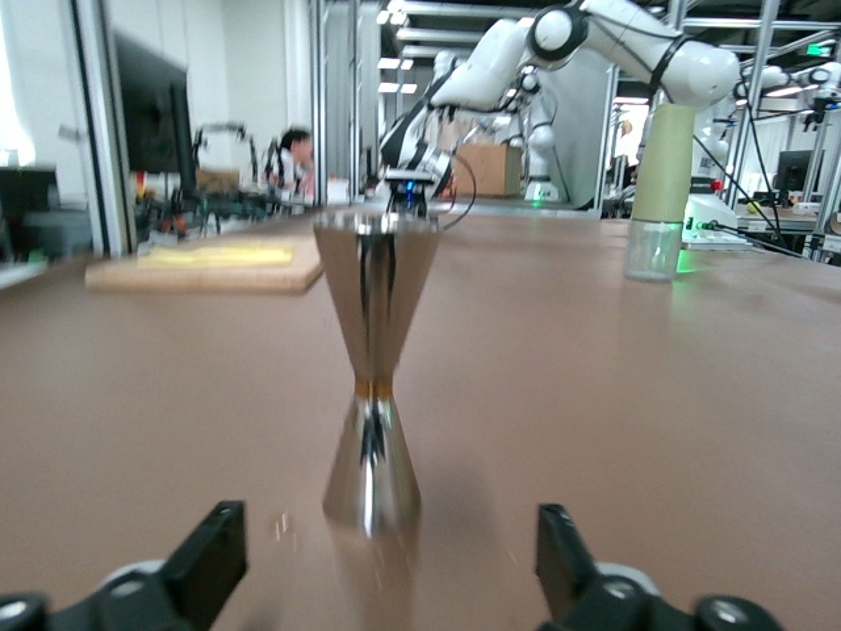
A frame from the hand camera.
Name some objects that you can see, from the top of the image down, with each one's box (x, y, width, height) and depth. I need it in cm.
- black monitor: [114, 33, 80, 155]; 126.9 cm
- yellow object: [632, 104, 63, 118]; 67.9 cm
- black monitor: [0, 167, 58, 54]; 76.5 cm
- silver metal jigger: [314, 213, 126, 323]; 16.6 cm
- wooden cutting board: [85, 235, 237, 59]; 55.1 cm
- yellow object: [138, 242, 155, 26]; 65.0 cm

